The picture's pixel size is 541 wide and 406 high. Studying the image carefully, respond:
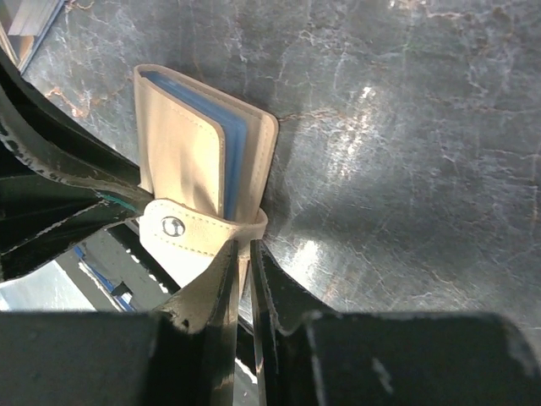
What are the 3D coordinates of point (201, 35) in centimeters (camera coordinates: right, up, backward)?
(-2.9, 6.9, -15.0)

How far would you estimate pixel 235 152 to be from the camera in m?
0.147

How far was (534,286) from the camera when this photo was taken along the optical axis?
0.105 meters

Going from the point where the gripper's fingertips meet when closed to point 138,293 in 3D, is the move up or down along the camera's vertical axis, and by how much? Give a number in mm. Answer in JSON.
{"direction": "down", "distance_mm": 52}

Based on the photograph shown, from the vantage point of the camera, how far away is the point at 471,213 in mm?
109

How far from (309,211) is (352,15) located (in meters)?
0.070

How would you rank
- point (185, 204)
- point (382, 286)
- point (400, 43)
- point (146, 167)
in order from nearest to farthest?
point (400, 43) < point (382, 286) < point (185, 204) < point (146, 167)

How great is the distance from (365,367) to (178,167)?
134 millimetres

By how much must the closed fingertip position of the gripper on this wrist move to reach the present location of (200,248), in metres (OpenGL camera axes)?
(-0.019, -0.001, -0.002)

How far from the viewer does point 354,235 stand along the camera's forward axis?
0.448 ft

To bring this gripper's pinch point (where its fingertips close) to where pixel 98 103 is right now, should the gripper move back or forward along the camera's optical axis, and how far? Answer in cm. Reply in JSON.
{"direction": "forward", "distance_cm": 7.1}

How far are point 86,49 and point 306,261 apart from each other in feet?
0.583

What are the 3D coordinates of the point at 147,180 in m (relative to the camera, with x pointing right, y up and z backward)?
(-0.063, 0.011, -0.184)

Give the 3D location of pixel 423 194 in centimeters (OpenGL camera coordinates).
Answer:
(4.7, 0.2, -11.6)

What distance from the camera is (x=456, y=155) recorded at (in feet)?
0.350

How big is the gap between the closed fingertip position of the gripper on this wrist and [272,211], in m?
0.020

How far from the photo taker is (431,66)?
0.103 m

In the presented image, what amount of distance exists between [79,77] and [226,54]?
0.133 metres

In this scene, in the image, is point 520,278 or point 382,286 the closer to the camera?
point 520,278

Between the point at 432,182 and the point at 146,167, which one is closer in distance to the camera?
the point at 432,182

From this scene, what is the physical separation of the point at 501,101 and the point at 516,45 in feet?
0.043

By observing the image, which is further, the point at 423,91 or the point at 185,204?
the point at 185,204

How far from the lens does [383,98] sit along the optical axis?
0.113 m

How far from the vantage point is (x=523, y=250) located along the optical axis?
0.342 ft

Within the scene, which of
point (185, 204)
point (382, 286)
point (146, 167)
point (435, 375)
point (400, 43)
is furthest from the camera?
point (146, 167)

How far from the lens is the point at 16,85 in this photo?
0.127 m

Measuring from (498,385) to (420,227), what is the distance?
0.309ft
